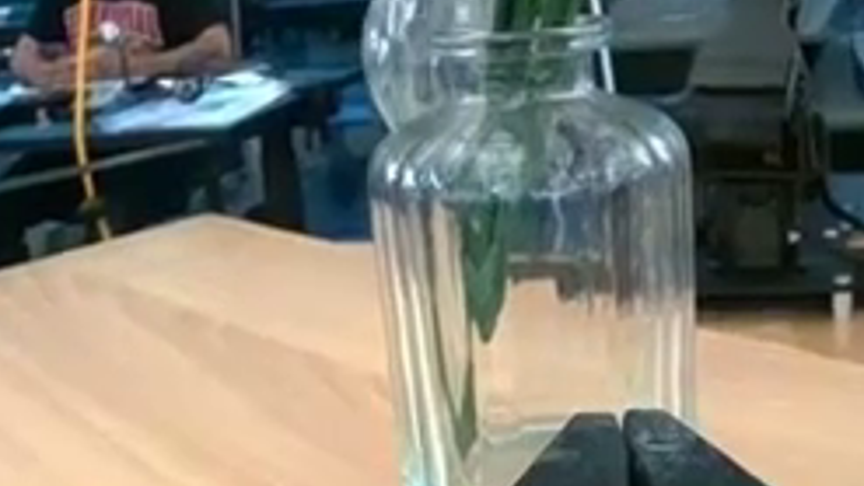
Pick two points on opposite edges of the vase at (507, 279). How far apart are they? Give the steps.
True size ≈ 6.1 cm
Edges: (382, 290), (693, 264)
Size in the image = √((693 - 382)² + (290 - 264)²) = 312 px
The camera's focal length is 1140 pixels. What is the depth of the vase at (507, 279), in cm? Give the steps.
Distance from the camera = focal length · true size / size in the image = 1140 · 6.1 / 312 = 22.3 cm
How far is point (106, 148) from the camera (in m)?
2.015
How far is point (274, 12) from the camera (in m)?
3.553
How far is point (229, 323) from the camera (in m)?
0.362
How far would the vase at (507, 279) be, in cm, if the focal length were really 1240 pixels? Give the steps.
Distance from the camera = focal length · true size / size in the image = 1240 · 6.1 / 312 = 24.2 cm
